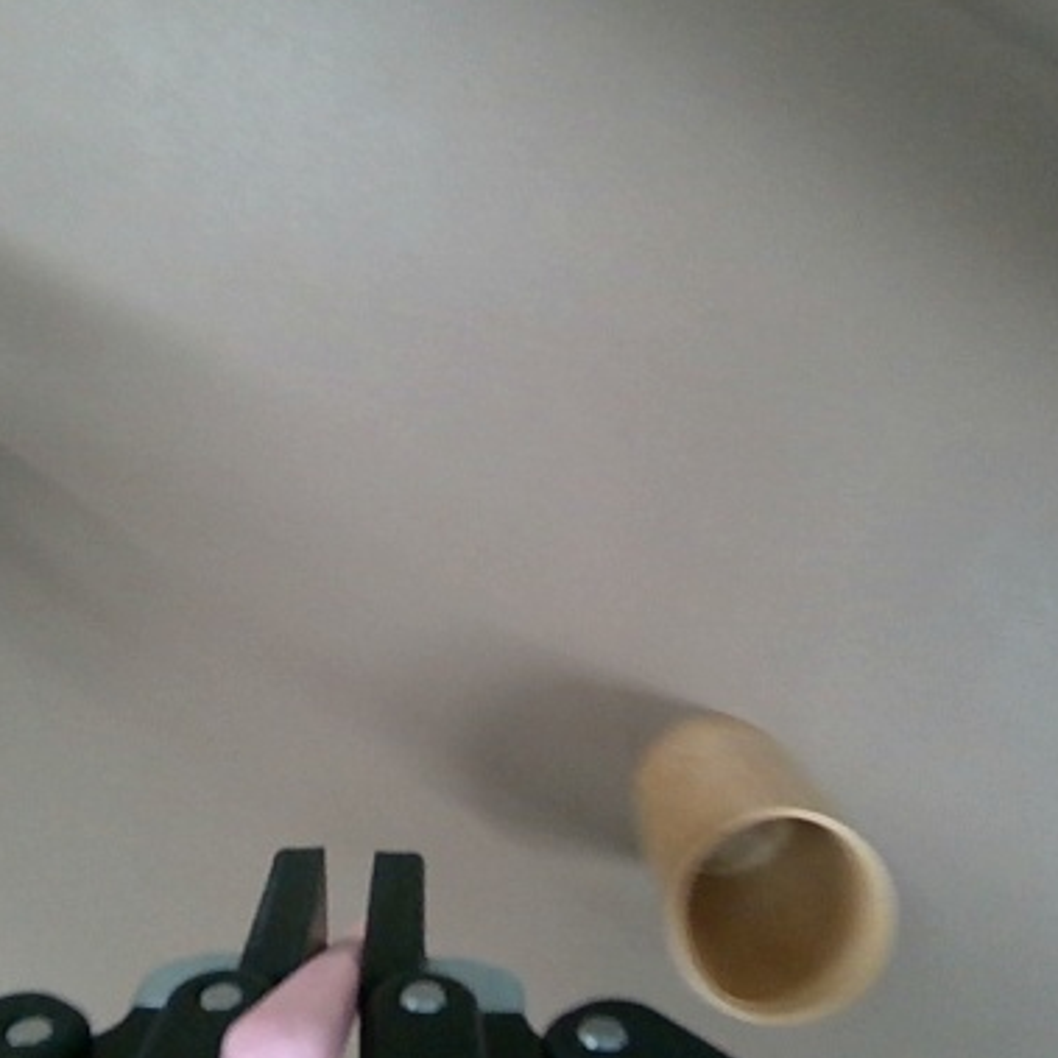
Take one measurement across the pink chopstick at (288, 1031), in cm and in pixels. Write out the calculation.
Actual span ≈ 1.1 cm
Endpoints: (241, 1017), (345, 1049)
Span in pixels = sqrt((345 - 241)^2 + (1049 - 1017)^2) = 109 px
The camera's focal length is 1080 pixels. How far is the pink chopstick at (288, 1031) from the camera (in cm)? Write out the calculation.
Distance from the camera = focal length * actual span / span in pixels = 1080 * 1.1 / 109 = 10.9 cm
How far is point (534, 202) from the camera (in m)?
0.498
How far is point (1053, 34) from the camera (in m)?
0.470
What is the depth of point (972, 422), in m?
0.491
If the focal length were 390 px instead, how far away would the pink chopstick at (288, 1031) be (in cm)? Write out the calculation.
Distance from the camera = focal length * actual span / span in pixels = 390 * 1.1 / 109 = 3.9 cm
